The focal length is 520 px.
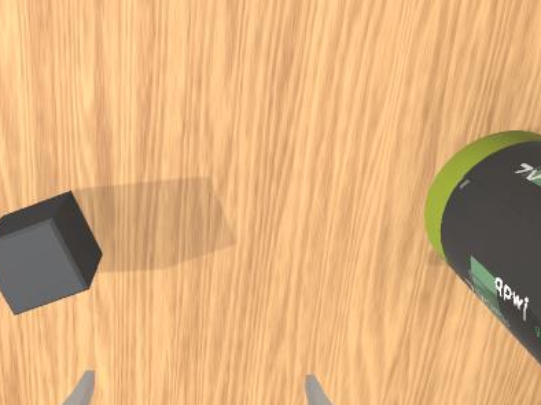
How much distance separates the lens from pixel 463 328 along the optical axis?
240 millimetres

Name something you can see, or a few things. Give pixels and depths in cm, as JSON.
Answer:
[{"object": "block", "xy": [41, 253], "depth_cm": 17.2}]

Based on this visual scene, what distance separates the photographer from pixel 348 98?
0.195 meters

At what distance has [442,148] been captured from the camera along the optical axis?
0.208 metres

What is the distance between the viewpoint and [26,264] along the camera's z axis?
173 millimetres

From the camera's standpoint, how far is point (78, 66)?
0.178m

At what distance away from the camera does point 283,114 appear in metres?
0.195

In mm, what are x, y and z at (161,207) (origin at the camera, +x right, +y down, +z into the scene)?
(-43, 2, 202)

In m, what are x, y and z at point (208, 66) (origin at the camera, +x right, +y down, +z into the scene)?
(-0.023, -0.049, 0.184)

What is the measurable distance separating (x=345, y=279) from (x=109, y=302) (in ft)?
0.325

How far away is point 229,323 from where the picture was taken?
225mm

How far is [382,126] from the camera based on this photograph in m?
0.201
